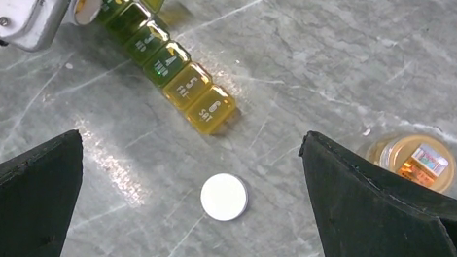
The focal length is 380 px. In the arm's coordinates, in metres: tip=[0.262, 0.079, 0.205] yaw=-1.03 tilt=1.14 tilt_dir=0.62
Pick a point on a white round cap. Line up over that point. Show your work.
White round cap: at (224, 197)
Where the gripper would land: (242, 170)
Error right in the picture ≈ -0.015 m
Error up in the picture ≈ -0.023 m
Picture right, in the arm's axes = (cos(yaw), sin(yaw)) = (cos(-1.03), sin(-1.03)) = (0.515, -0.857)
Picture up, in the arm's axes = (-sin(yaw), cos(yaw)) = (0.857, 0.515)
Move = error right * picture right + error up * picture up = -0.015 * (0.515, -0.857) + (-0.023) * (0.857, 0.515) = (-0.027, 0.001) m
Goal = tip + move = (0.262, 0.079) + (-0.027, 0.001) = (0.235, 0.080) m
Distance to move = sqrt((-0.027)^2 + 0.001^2) = 0.027 m
Lined up to begin with (within 0.02 m)? 0.027 >= 0.02, so no
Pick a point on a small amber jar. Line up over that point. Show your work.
Small amber jar: at (414, 159)
Where the gripper would land: (242, 170)
Error right in the picture ≈ 0.112 m
Error up in the picture ≈ 0.000 m
Picture right, in the arm's axes = (cos(yaw), sin(yaw)) = (cos(-1.03), sin(-1.03)) = (0.515, -0.857)
Picture up, in the arm's axes = (-sin(yaw), cos(yaw)) = (0.857, 0.515)
Move = error right * picture right + error up * picture up = 0.112 * (0.515, -0.857) + 0.000 * (0.857, 0.515) = (0.058, -0.096) m
Goal = tip + move = (0.262, 0.079) + (0.058, -0.096) = (0.320, -0.017) m
Distance to move = sqrt(0.058^2 + (-0.096)^2) = 0.112 m
Lined up to begin with (within 0.02 m)? 0.112 >= 0.02, so no
